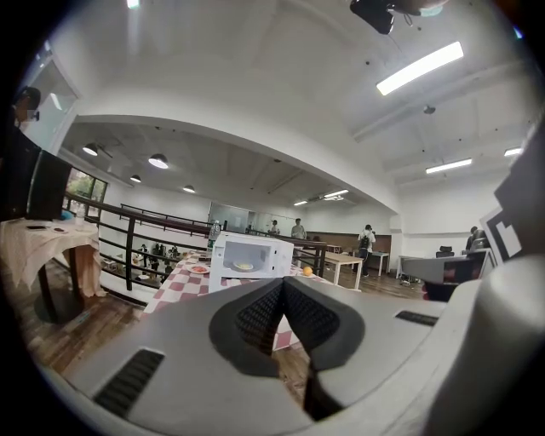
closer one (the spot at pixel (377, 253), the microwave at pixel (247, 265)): the microwave at pixel (247, 265)
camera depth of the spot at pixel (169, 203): 4.1 m
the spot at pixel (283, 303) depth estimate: 0.1 m
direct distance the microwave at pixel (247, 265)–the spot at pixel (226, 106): 1.9 m
